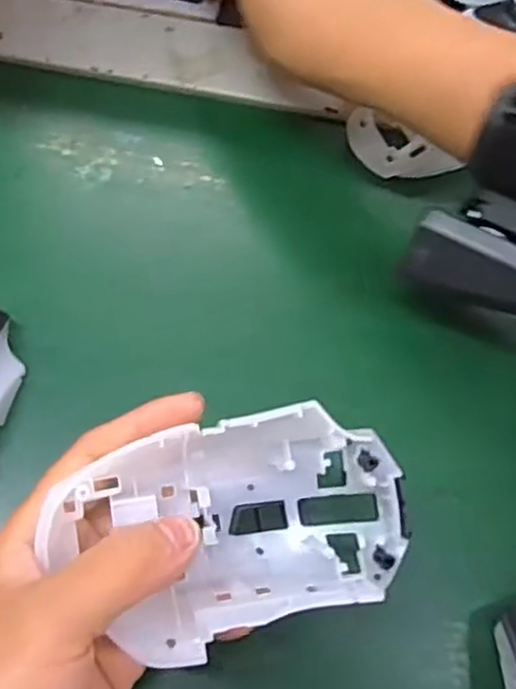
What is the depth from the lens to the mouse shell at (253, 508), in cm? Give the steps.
Edges: (41, 567), (387, 447)
Real size parallel to the image plane ≈ 11.7 cm
Size in pixels = √((387 - 41)² + (567 - 447)²) = 366 px
Focal length ≈ 690 px
Distance from the camera = focal length · real size / size in pixels = 690 · 11.7 / 366 = 22.1 cm
